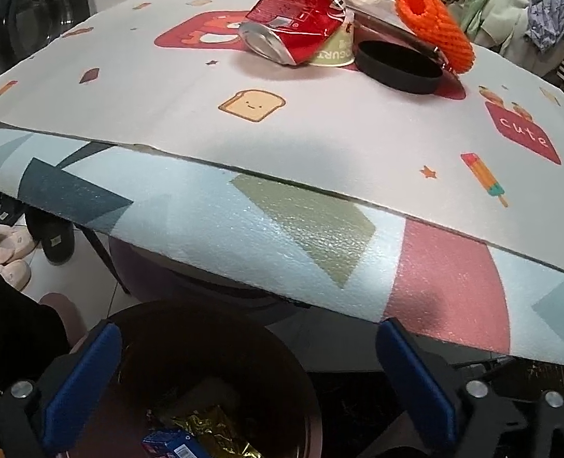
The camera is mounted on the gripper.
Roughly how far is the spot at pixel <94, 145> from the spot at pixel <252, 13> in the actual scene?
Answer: 20.5 cm.
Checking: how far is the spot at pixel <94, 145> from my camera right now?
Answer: 20.3 cm.
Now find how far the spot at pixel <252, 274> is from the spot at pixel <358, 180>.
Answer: 8.7 cm.
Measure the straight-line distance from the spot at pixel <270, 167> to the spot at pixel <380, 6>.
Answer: 29.0 cm.
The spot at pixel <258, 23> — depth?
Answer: 24.2 cm.
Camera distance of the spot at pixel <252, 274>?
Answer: 16.0 cm.
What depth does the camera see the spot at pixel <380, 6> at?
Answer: 30.6 cm.
